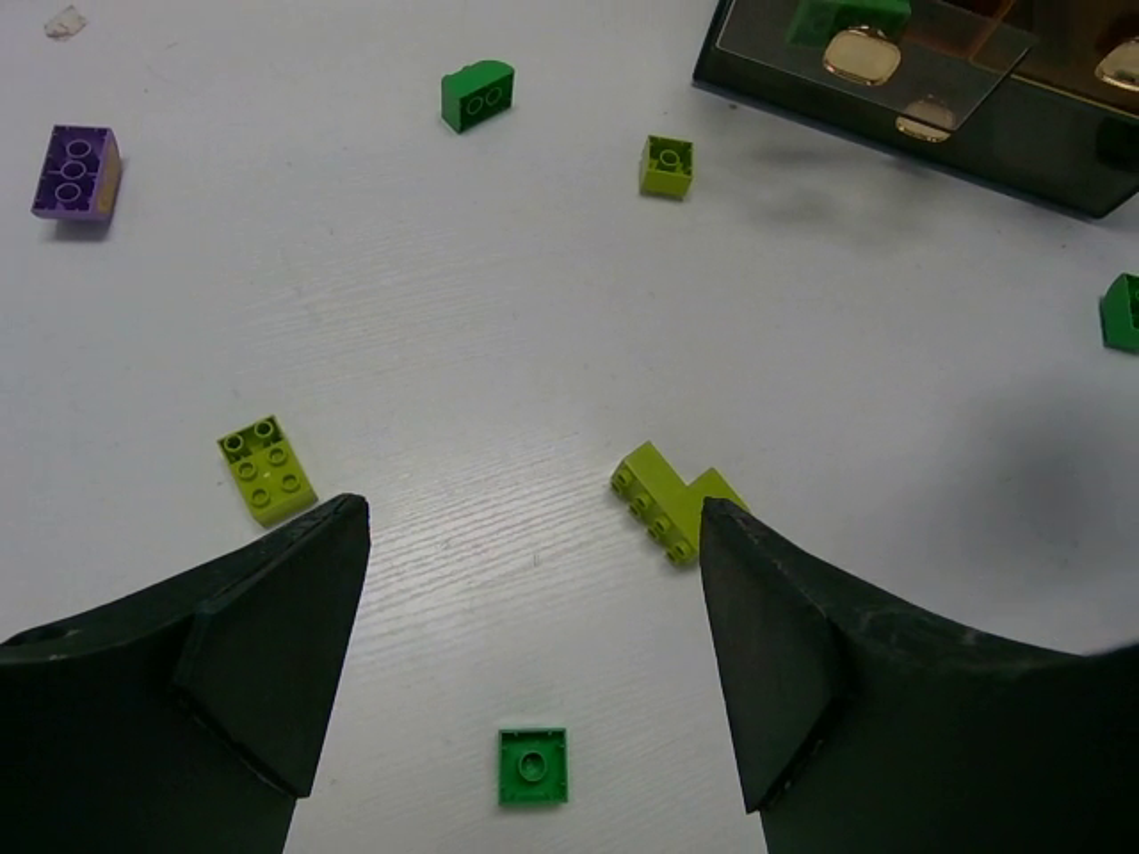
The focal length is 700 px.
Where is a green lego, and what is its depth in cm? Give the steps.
Pixel: (267, 470)
Endpoints: (239, 485), (294, 457)
Size in pixels = √((294 − 239)² + (485 − 457)²) = 62 px
True size ≈ 3.0 cm
Distance = focal length × true size ÷ size in pixels = 700 × 3.0 ÷ 62 = 33.9 cm
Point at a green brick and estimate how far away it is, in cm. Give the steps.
Pixel: (531, 755)
Endpoints: (500, 768), (566, 768)
Size in pixels = 566 − 500 = 66 px
True size ≈ 3.1 cm
Distance = focal length × true size ÷ size in pixels = 700 × 3.1 ÷ 66 = 32.9 cm
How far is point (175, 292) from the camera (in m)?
0.406
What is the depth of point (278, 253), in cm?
42.5
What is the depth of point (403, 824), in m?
0.322
